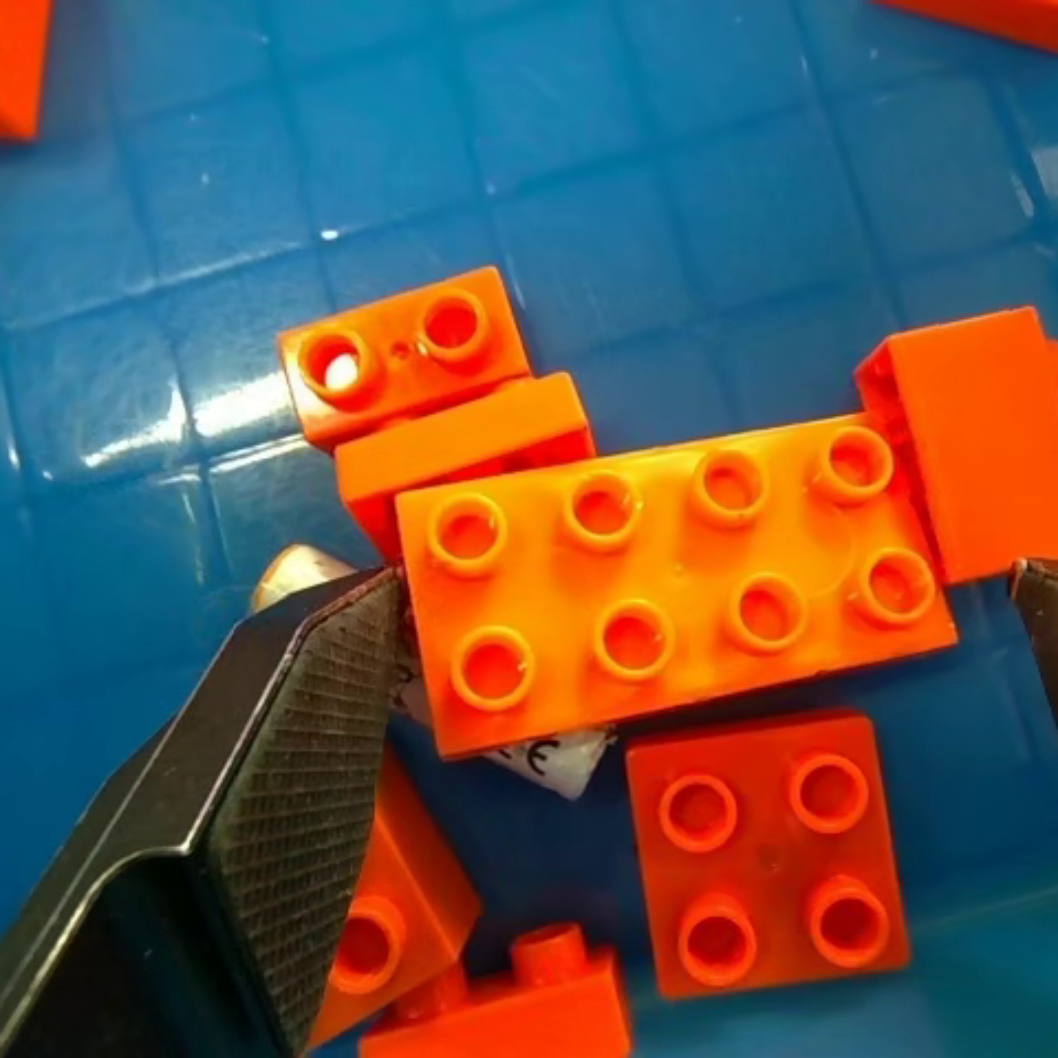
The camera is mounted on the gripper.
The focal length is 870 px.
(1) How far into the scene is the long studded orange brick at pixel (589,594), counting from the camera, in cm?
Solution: Estimated at 9.8 cm.
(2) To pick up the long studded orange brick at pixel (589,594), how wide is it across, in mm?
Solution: Roughly 29 mm.
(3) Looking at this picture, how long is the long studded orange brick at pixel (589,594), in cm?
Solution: That's around 6.0 cm.
